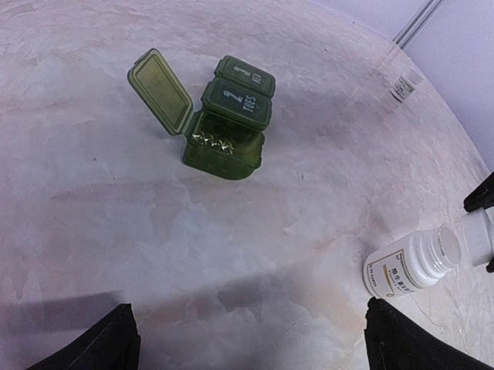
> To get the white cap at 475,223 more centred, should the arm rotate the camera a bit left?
no
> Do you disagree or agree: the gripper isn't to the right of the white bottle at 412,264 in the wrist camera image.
agree
